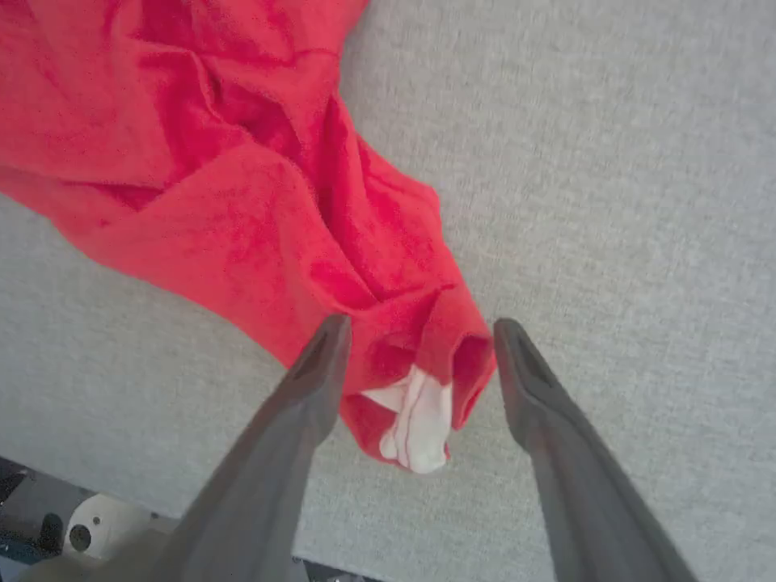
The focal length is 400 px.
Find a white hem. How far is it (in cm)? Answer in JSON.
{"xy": [415, 420], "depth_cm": 13.5}
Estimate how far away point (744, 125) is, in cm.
15.3
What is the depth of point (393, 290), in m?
0.145
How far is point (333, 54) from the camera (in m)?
0.133
